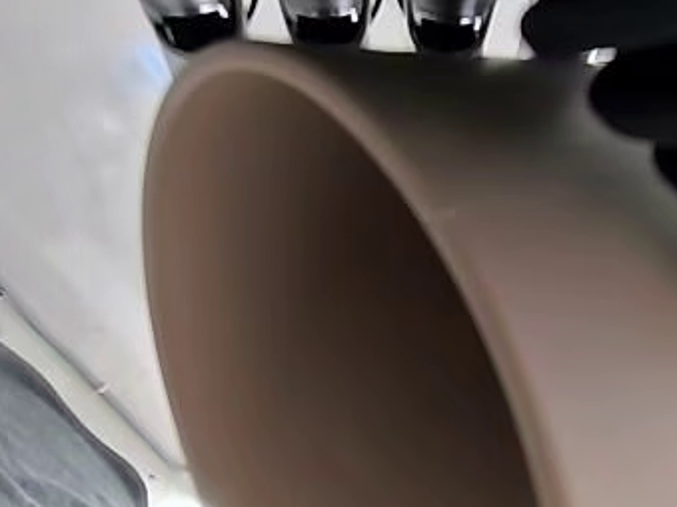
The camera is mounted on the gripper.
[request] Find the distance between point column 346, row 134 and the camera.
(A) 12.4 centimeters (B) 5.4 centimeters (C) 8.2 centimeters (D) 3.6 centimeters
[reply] A
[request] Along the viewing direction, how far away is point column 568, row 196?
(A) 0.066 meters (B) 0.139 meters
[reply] A
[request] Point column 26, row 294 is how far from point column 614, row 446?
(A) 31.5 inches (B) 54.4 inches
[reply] A
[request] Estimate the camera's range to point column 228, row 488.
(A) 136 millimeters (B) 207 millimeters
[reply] A
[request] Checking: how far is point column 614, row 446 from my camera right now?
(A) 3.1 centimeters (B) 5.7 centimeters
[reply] B
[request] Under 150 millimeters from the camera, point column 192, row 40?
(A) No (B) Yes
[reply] B
